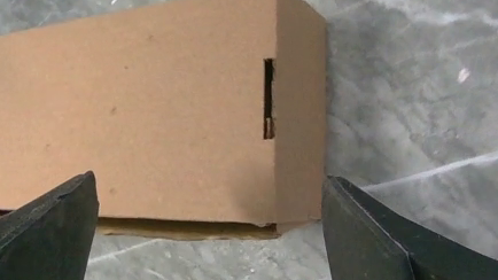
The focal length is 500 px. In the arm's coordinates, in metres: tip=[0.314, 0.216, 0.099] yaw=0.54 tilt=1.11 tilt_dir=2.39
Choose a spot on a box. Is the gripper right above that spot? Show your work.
Box: at (161, 95)
Spot straight below the gripper: (258, 191)
Error right in the picture ≈ -0.044 m
Error up in the picture ≈ 0.039 m
Picture right, in the arm's axes = (cos(yaw), sin(yaw)) = (cos(0.54), sin(0.54)) = (0.858, 0.514)
Picture up, in the arm's axes = (-sin(yaw), cos(yaw)) = (-0.514, 0.858)
Move = error right × picture right + error up × picture up = -0.044 × (0.858, 0.514) + 0.039 × (-0.514, 0.858) = (-0.058, 0.011) m
Goal = tip + move = (0.314, 0.216) + (-0.058, 0.011) = (0.256, 0.227) m
Length of the move = √((-0.058)² + 0.011²) = 0.059 m
Lined up (within 0.02 m)? 0.059 ≥ 0.02, so no
